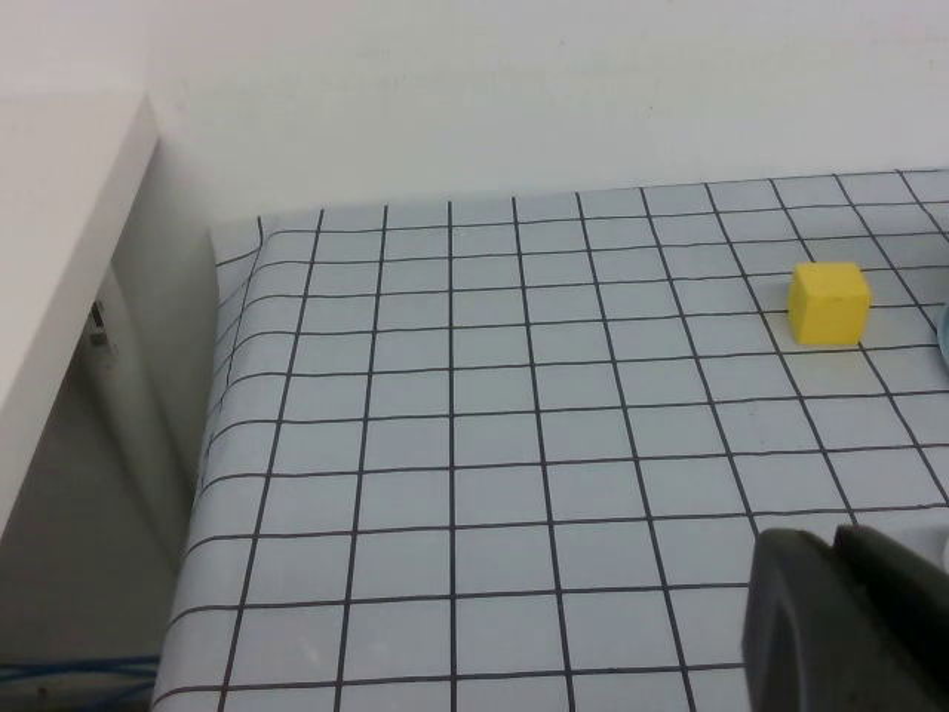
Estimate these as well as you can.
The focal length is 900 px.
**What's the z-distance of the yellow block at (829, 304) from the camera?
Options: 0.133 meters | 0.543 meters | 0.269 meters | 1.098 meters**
0.543 meters

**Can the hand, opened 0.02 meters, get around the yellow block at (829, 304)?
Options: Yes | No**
No

